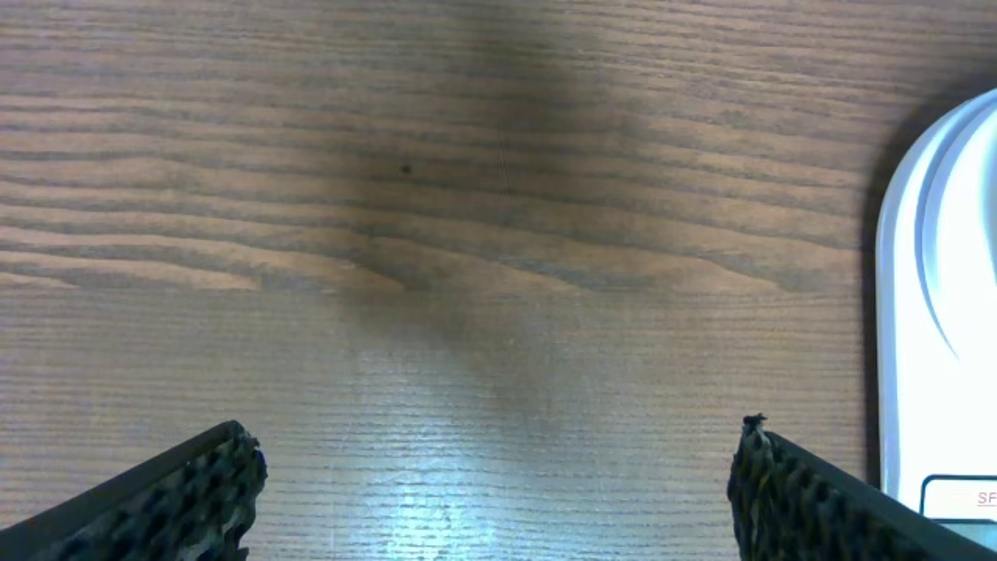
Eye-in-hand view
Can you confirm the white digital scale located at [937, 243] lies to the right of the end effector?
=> yes
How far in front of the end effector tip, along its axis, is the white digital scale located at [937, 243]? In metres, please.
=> 0.109
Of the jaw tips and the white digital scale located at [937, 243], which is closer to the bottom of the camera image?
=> the jaw tips
